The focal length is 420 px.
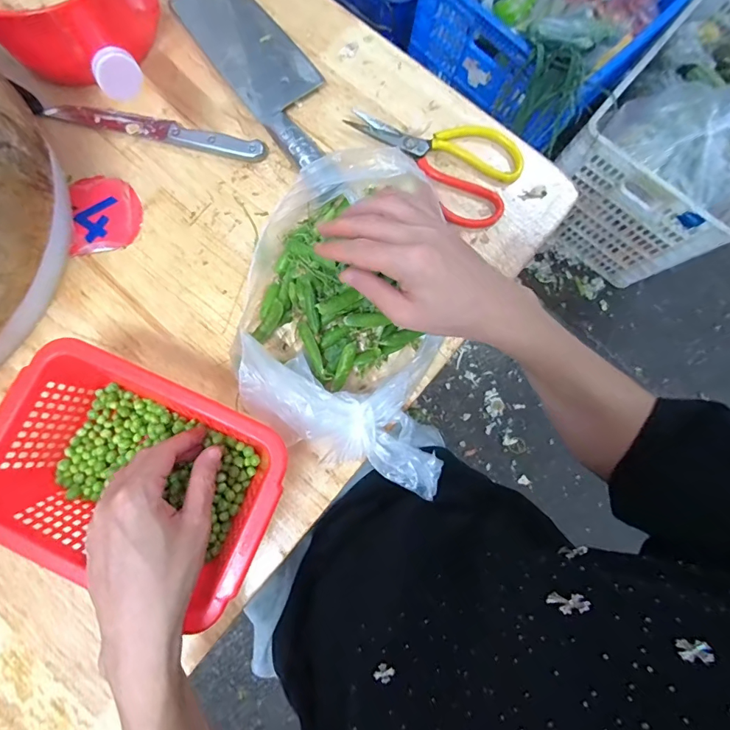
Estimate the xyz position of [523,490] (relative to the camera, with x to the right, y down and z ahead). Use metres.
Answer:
(0.403, 0.321, 1.156)

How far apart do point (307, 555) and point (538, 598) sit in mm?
331

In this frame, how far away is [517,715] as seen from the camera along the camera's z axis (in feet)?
0.795

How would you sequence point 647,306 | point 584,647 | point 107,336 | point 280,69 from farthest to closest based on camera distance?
point 647,306, point 280,69, point 107,336, point 584,647

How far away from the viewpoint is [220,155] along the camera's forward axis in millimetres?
430

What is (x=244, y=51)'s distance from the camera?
44.6 cm

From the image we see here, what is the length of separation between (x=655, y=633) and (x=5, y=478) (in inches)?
17.85

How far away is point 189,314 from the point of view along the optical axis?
1.341 ft

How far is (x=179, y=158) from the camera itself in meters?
0.423

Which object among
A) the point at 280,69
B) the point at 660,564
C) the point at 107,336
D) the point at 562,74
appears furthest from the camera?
the point at 562,74

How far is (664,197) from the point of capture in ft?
3.123

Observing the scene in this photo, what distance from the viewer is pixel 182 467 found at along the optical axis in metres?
0.370

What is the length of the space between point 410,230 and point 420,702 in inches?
12.96

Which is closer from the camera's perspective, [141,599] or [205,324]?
[141,599]

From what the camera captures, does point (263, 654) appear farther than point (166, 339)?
Yes

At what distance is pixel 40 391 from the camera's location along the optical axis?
327mm

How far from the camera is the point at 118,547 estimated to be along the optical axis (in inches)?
10.77

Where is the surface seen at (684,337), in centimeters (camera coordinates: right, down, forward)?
(91.4, -8.9, 129.4)

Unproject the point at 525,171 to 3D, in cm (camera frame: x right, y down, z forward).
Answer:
(17.2, -21.4, 45.7)

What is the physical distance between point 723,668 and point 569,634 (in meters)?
0.068

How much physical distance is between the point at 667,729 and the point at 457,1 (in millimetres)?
1222

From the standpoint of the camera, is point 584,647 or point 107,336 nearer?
point 584,647

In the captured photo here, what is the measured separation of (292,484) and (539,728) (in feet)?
0.795
